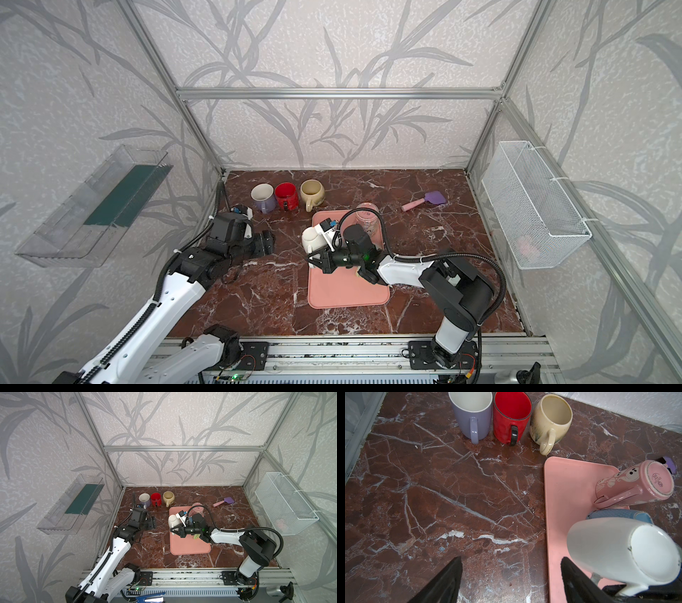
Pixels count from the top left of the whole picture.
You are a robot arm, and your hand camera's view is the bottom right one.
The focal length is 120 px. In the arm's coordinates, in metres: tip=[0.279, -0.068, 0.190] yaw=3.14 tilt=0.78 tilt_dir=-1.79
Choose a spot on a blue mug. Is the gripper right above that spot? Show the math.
Blue mug: at (618, 513)
Going straight down, the gripper lands at: (495, 545)
Error right in the image: about 0.258 m
Error up in the image: about 0.061 m
Image right, in the arm's axes = (cos(yaw), sin(yaw)) = (cos(3.14), sin(3.14)) = (-1.000, 0.002)
Image up, in the arm's axes = (-sin(yaw), cos(yaw)) = (-0.002, -1.000)
Move = error right * image right + error up * image up = 0.258 * (-1.000, 0.002) + 0.061 * (-0.002, -1.000) = (-0.258, -0.060) m
Target = tip + move = (0.279, -0.068) + (-0.258, -0.060) = (0.021, -0.128) m
Distance to move = sqrt((-0.258)^2 + (-0.060)^2) = 0.265 m
Lined up (within 0.02 m)? 0.265 >= 0.02, so no
